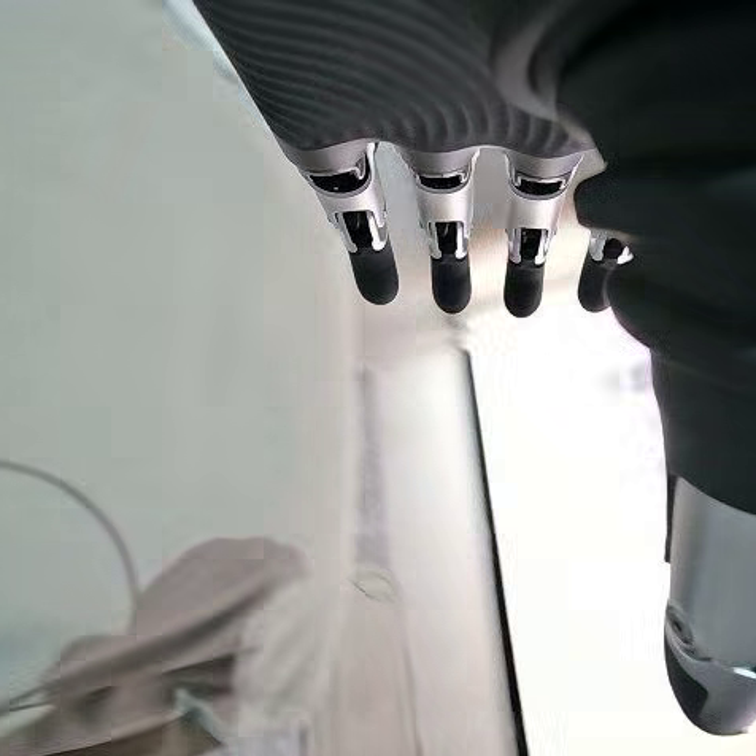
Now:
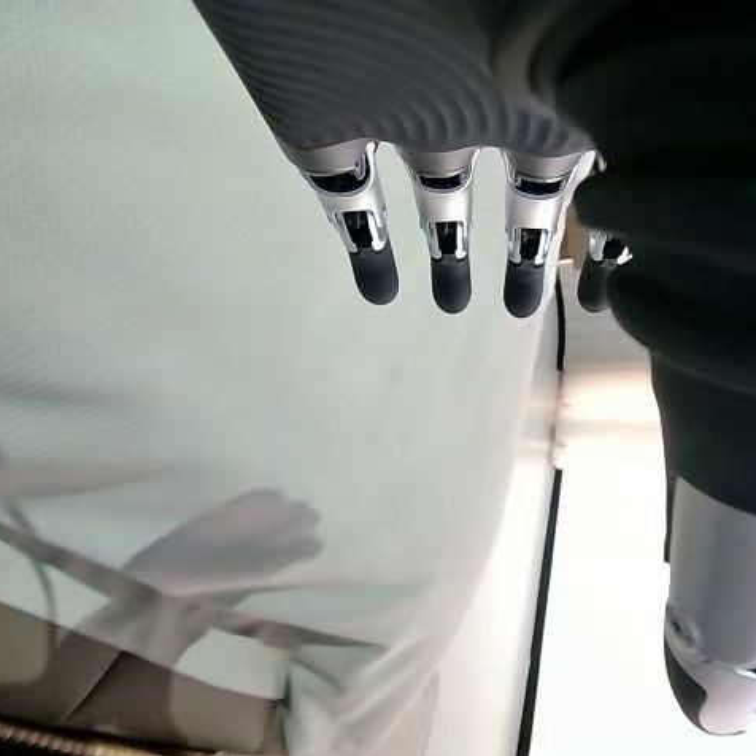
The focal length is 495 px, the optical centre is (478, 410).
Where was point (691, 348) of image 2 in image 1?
on the gripper
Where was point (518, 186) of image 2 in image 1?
on the gripper
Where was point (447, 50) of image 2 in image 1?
on the gripper
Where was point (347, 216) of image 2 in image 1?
on the gripper
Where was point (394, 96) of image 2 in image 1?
on the gripper
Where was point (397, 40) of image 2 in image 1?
on the gripper
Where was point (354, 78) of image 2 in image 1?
on the gripper
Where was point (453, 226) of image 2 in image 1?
on the gripper
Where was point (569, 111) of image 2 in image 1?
on the gripper
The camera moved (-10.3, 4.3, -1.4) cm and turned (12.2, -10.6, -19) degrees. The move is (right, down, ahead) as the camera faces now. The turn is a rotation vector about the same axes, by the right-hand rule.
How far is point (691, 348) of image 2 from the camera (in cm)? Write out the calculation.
In image 1: it moves with the camera, so can't triangulate
Estimated depth ≈ 6.2 cm
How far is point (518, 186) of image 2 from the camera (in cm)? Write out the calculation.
In image 1: it moves with the camera, so can't triangulate
Estimated depth ≈ 14.1 cm
